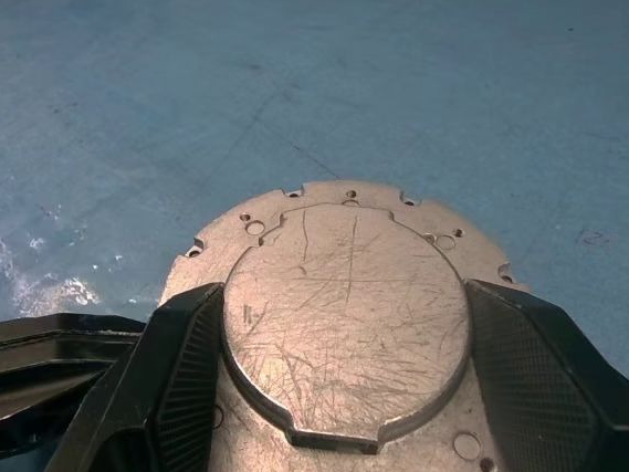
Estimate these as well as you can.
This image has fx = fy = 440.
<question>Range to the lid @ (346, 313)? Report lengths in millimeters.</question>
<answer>Estimated at 94 mm.</answer>
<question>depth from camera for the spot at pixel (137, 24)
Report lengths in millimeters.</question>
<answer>About 328 mm.</answer>
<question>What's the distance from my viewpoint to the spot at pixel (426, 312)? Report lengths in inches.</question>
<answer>It's about 3.7 in away.</answer>
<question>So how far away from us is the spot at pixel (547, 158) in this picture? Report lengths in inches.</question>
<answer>Close to 7.9 in.</answer>
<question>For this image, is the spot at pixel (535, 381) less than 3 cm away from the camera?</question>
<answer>no</answer>
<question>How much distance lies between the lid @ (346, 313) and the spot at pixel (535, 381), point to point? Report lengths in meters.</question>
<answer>That's roughly 0.037 m.</answer>
